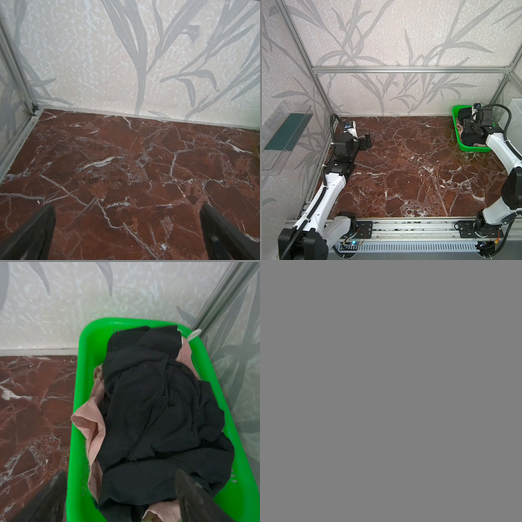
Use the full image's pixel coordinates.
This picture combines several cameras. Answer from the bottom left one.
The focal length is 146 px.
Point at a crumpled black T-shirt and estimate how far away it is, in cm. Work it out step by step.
Location: (160, 408)
Endpoints: (163, 327), (166, 501)
Span in the image = sqrt((166 - 163)^2 + (501 - 327)^2) = 174 px
Real span: about 28.2 cm
Depth = focal length * real span / span in the image = 146 * 28.2 / 174 = 23.7 cm
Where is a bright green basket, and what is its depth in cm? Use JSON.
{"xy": [87, 336], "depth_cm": 29.6}
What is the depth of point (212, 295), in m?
0.332
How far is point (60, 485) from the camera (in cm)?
8.4
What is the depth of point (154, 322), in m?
0.330
